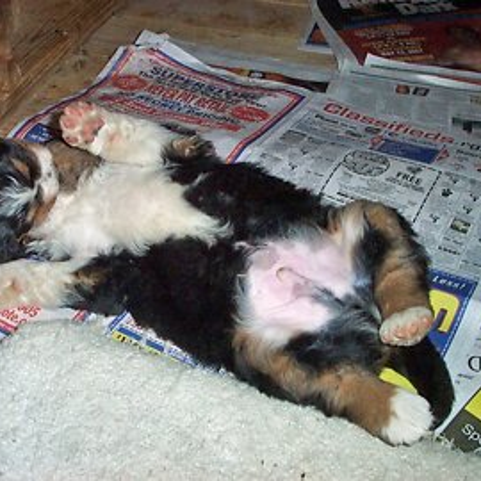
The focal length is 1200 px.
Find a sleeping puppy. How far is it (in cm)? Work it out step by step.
Location: (241, 273)
Opposite edges: (59, 198), (448, 373)
Apparent size = sqrt((448 - 59)^2 + (373 - 198)^2) = 427 px
True size ≈ 34.0 cm
Depth = focal length * true size / apparent size = 1200 * 34.0 / 427 = 95.6 cm
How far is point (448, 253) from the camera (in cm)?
103.9
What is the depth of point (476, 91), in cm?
124.4
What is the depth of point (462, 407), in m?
0.94
